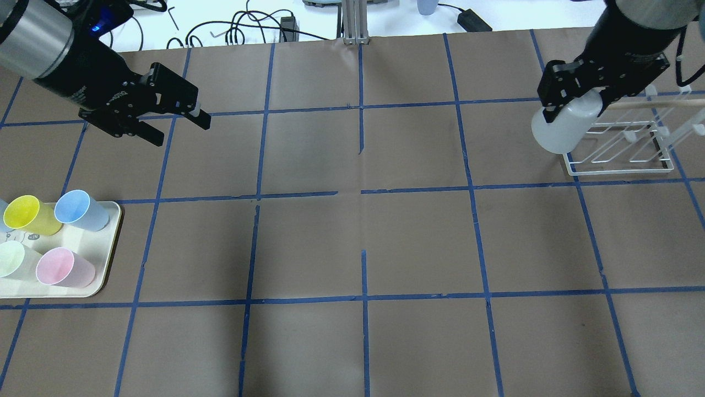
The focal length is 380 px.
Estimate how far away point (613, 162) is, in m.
0.873
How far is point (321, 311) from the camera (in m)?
0.777
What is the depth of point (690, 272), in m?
0.773
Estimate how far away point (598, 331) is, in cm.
73.9
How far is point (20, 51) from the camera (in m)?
0.359
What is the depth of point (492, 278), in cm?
79.0
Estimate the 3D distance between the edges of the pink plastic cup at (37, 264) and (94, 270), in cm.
10.0
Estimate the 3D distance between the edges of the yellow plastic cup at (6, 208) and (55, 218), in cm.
11.5
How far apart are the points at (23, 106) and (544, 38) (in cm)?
142.8
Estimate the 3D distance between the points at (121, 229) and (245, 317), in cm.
36.7
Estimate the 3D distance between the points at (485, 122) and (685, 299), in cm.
53.6
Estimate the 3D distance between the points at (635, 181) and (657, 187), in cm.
4.6
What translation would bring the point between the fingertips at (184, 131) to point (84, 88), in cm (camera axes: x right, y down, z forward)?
-4.7, -2.3, -13.3
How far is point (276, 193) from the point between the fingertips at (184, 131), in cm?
37.1
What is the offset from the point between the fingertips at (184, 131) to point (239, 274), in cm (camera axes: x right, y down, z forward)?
-0.5, 25.7, 27.9
